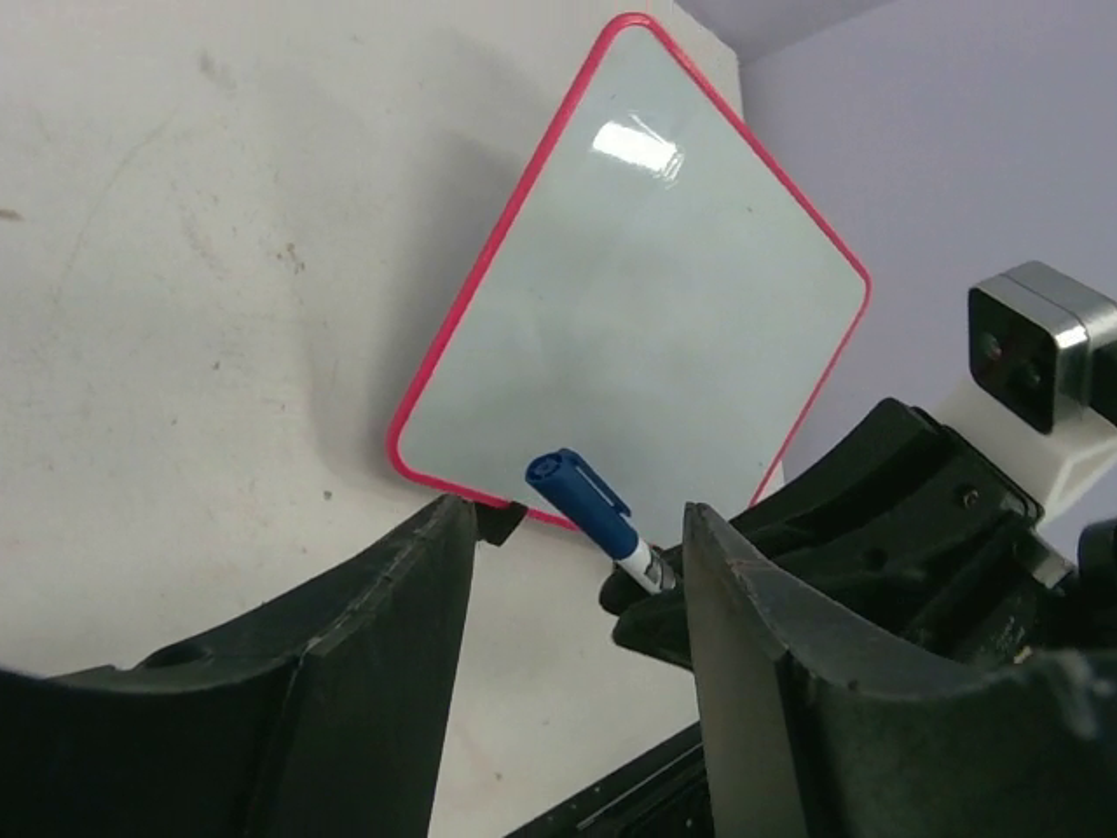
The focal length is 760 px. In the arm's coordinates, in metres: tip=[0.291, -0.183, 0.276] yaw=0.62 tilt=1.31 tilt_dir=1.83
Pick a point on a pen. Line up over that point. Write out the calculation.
Pen: at (564, 480)
Where the gripper would land: (68, 557)
Error right in the picture ≈ 0.033 m
Error up in the picture ≈ 0.015 m
Picture right, in the arm's axes = (cos(yaw), sin(yaw)) = (cos(0.62), sin(0.62)) = (0.814, 0.581)
Picture up, in the arm's axes = (-sin(yaw), cos(yaw)) = (-0.581, 0.814)
Move = error right · picture right + error up · picture up = 0.033 · (0.814, 0.581) + 0.015 · (-0.581, 0.814) = (0.018, 0.031) m
Goal = tip + move = (0.291, -0.183) + (0.018, 0.031) = (0.309, -0.152) m
Distance to move = √(0.018² + 0.031²) = 0.036 m
Lined up already (within 0.02 m)? 0.036 ≥ 0.02, so no
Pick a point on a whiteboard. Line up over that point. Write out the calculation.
Whiteboard: at (657, 309)
Where the gripper would land: (68, 557)
Error right in the picture ≈ 0.264 m
Error up in the picture ≈ 0.170 m
Picture right, in the arm's axes = (cos(yaw), sin(yaw)) = (cos(0.62), sin(0.62)) = (0.814, 0.581)
Picture up, in the arm's axes = (-sin(yaw), cos(yaw)) = (-0.581, 0.814)
Move = error right · picture right + error up · picture up = 0.264 · (0.814, 0.581) + 0.170 · (-0.581, 0.814) = (0.116, 0.292) m
Goal = tip + move = (0.291, -0.183) + (0.116, 0.292) = (0.407, 0.109) m
Distance to move = √(0.116² + 0.292²) = 0.314 m
Lined up already (within 0.02 m)? 0.314 ≥ 0.02, so no
